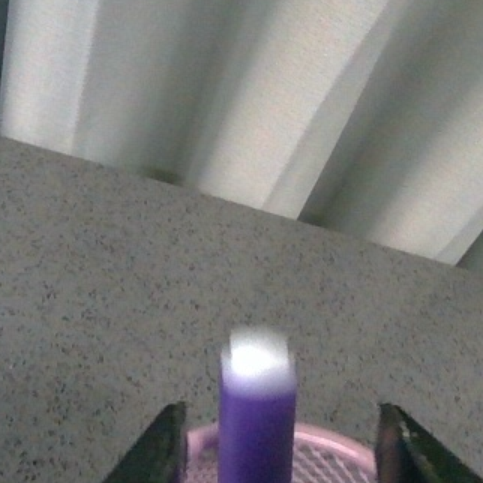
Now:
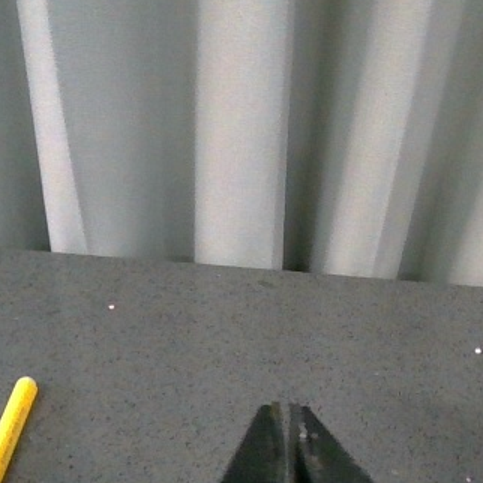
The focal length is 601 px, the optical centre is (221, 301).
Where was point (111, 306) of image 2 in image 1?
out of view
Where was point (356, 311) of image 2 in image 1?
[15, 202]
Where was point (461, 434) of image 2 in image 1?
[95, 459]
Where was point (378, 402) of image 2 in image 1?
out of view
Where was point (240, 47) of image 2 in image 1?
out of view
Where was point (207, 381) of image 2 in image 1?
out of view
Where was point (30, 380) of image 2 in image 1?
out of view
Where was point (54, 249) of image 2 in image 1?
out of view
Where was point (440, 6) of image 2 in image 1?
out of view
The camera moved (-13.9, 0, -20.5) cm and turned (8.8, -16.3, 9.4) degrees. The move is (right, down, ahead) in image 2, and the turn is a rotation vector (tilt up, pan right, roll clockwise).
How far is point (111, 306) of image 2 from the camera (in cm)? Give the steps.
Same point in image 1: out of view, so can't triangulate
Depth ≈ 52.3 cm
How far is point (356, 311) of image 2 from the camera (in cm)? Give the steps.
Same point in image 1: (15, 202)
Lens distortion: small
With the camera's turn undone = (15, 202) rotated by (-8.8, 16.3, -9.4) degrees = (189, 317)
Disparity in x = 189 - 356 = -167 px
Pixels from centre = 189 - 221 = -32 px
Depth = (focal length · move right - pixels from centre · move ahead) / disparity = (601 · (-13.9) - (-32) · (-20.5)) / (-167) = (-8353.9 - 656) / (-167) = -9009.9 / (-167) = 54.0 cm
